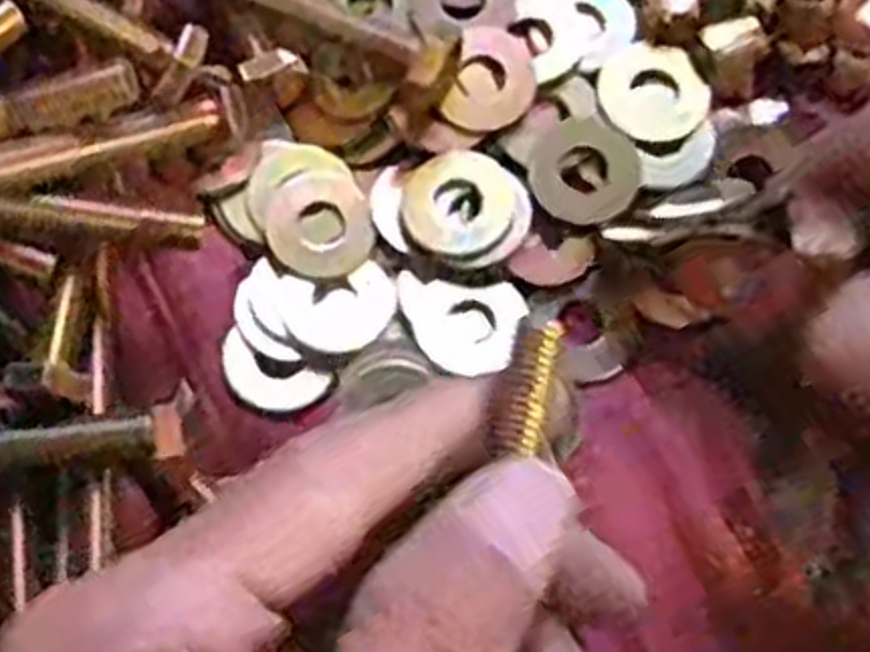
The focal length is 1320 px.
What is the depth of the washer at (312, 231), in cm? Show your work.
Opposite edges: (262, 230), (374, 230)
Real size ≈ 2.5 cm
Size in pixels = 374 - 262 = 112 px
Distance from the camera = focal length * real size / size in pixels = 1320 * 2.5 / 112 = 29.5 cm
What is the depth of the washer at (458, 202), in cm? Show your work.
Opposite edges: (399, 209), (532, 209)
Real size ≈ 2.9 cm
Size in pixels = 532 - 399 = 133 px
Distance from the camera = focal length * real size / size in pixels = 1320 * 2.9 / 133 = 28.8 cm
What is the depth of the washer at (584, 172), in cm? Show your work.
Opposite edges: (526, 172), (642, 172)
Real size ≈ 2.6 cm
Size in pixels = 642 - 526 = 116 px
Distance from the camera = focal length * real size / size in pixels = 1320 * 2.6 / 116 = 29.6 cm
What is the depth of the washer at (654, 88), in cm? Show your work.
Opposite edges: (596, 94), (712, 94)
Real size ≈ 2.6 cm
Size in pixels = 712 - 596 = 116 px
Distance from the camera = focal length * real size / size in pixels = 1320 * 2.6 / 116 = 29.6 cm
